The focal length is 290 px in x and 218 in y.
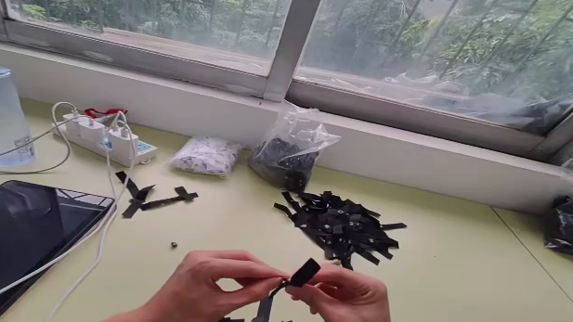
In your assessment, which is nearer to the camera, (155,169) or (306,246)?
(306,246)

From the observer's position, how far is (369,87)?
882 mm

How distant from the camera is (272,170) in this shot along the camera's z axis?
546 millimetres

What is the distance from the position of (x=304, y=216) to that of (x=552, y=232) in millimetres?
538

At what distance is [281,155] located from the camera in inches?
19.51

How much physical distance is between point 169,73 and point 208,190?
0.389 m

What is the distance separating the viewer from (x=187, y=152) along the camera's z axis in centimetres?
55.7

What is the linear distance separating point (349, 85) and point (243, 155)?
0.475 metres

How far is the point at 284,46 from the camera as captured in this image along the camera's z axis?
56.7 centimetres

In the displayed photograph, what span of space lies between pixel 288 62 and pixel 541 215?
0.748 m

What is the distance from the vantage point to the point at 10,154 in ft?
1.486

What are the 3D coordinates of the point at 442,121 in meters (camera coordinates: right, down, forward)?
(0.406, -0.136, 0.761)

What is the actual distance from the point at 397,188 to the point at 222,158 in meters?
0.468

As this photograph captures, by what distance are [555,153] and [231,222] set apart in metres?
0.792

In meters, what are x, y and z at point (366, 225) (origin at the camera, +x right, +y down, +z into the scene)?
(0.136, 0.145, 0.517)

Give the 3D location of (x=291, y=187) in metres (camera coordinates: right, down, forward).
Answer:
(0.009, 0.066, 0.574)

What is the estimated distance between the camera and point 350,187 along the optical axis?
0.764 meters

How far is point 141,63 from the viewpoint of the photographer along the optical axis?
2.124 feet

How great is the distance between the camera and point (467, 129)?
0.761m

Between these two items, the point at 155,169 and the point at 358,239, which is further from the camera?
the point at 155,169
